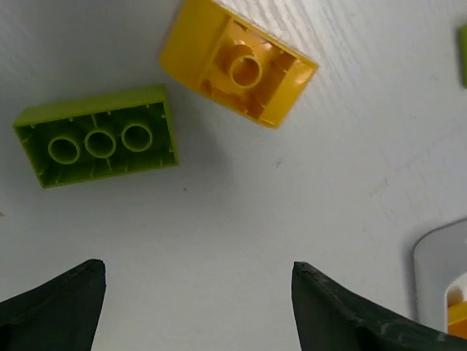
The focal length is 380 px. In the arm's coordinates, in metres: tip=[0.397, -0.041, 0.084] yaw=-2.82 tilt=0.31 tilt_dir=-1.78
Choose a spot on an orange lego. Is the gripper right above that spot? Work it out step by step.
Orange lego: at (215, 52)
Spot straight below the gripper: (180, 185)
Gap right in the image ≈ 0.015 m
Gap up in the image ≈ 0.072 m
Image right, in the arm's axes = (cos(yaw), sin(yaw)) = (cos(-2.82), sin(-2.82)) = (-0.949, -0.316)
Image up, in the arm's axes = (-sin(yaw), cos(yaw)) = (0.316, -0.949)
Move = gap right × image right + gap up × image up = 0.015 × (-0.949, -0.316) + 0.072 × (0.316, -0.949) = (0.009, -0.073) m
New position = tip + move = (0.397, -0.041) + (0.009, -0.073) = (0.406, -0.114) m
Length of the move = √(0.009² + (-0.073)²) = 0.074 m
Lined up (within 0.02 m)? 0.074 ≥ 0.02, so no
